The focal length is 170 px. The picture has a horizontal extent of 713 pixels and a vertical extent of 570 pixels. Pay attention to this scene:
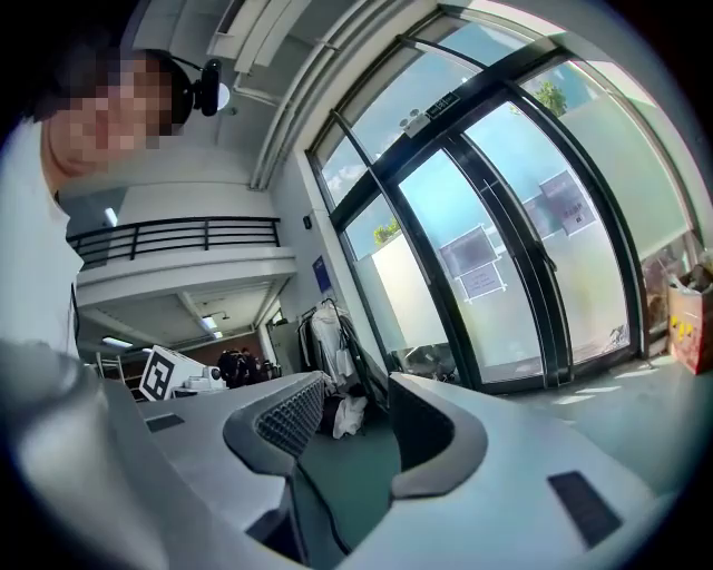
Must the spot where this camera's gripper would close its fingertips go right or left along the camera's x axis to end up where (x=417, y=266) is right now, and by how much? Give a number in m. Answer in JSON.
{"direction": "right", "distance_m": 0.637}

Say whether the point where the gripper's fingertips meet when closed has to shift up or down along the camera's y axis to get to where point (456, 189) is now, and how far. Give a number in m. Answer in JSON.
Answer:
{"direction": "up", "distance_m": 0.923}

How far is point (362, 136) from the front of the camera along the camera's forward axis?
1.783 metres

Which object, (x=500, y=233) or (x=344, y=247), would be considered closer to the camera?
(x=500, y=233)

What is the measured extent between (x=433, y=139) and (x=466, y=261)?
3.910 ft

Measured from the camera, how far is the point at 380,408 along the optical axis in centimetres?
145.9

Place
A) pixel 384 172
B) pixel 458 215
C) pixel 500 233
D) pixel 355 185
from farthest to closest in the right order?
1. pixel 355 185
2. pixel 384 172
3. pixel 458 215
4. pixel 500 233

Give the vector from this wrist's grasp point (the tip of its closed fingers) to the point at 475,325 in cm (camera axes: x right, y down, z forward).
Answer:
(106.0, 27.7, 118.4)

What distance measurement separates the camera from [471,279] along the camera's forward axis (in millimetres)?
1272

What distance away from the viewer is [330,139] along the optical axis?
225.5cm

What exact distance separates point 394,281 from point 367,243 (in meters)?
0.623

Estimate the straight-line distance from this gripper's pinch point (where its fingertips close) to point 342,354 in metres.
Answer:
1.687

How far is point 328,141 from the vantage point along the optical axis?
7.557ft

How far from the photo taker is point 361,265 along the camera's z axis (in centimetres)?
224.0

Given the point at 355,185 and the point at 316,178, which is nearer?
the point at 355,185

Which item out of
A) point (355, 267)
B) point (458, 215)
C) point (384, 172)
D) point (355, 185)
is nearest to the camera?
point (458, 215)

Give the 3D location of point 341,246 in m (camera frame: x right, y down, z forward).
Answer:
(-0.213, -0.598, 2.341)

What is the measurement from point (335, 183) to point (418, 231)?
159.4 centimetres

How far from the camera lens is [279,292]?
11.756 ft

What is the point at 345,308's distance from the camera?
2.060m

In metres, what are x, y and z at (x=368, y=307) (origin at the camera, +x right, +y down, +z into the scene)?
(0.157, 0.258, 2.211)

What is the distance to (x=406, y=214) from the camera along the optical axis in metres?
1.611

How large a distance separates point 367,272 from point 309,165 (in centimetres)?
220.7

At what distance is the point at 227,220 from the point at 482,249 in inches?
138.07

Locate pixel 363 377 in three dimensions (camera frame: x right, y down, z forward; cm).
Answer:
(7.5, 90.5, 157.8)

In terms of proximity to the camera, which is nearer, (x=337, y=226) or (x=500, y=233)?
(x=500, y=233)

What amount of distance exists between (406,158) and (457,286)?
54.08 inches
